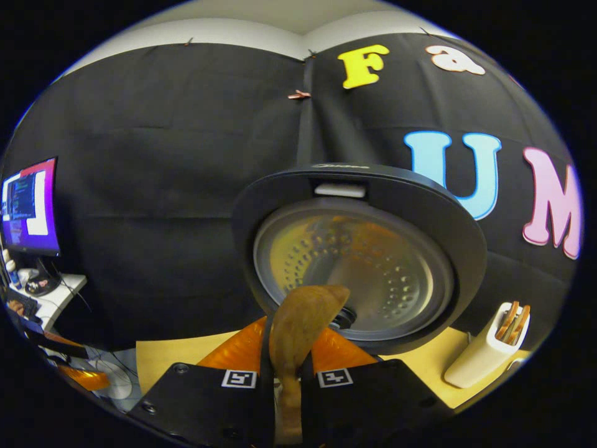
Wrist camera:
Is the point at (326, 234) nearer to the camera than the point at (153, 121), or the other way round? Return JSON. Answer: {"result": "point at (326, 234)"}
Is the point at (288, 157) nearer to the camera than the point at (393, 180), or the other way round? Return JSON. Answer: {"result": "point at (393, 180)"}
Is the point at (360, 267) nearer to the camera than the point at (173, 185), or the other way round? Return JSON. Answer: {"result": "point at (360, 267)"}
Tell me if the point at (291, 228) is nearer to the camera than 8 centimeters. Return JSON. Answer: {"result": false}
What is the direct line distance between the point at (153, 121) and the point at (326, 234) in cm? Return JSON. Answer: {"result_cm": 93.3}
